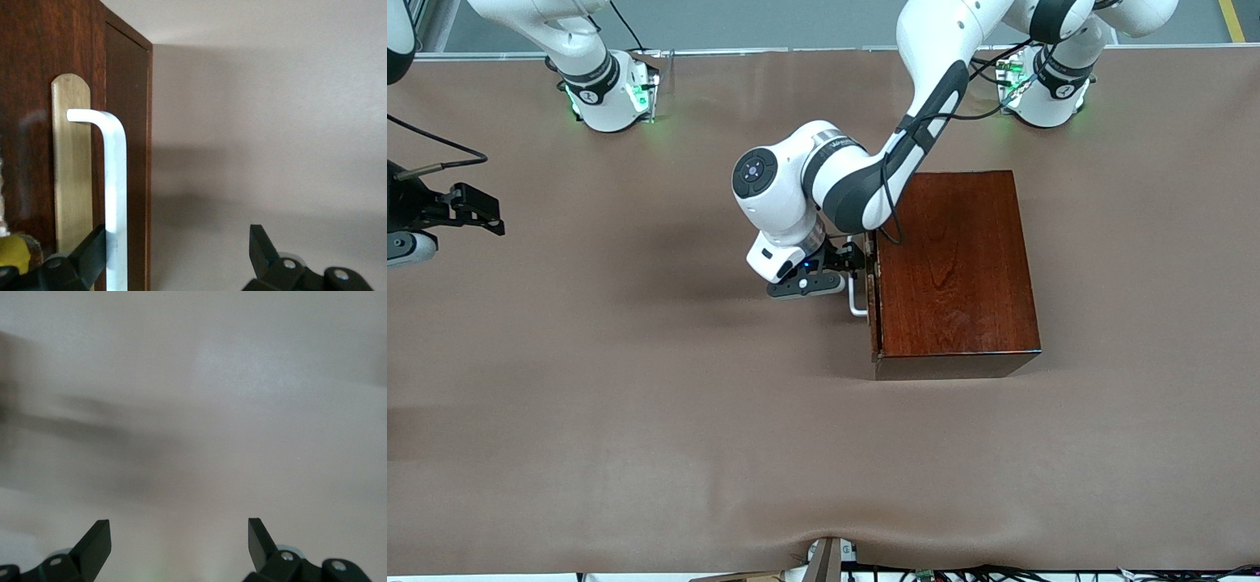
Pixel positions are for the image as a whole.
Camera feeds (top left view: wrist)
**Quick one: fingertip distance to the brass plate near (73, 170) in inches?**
~3.3 inches.

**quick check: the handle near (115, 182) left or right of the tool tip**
Left.

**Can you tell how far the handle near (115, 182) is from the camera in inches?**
~5.2 inches.

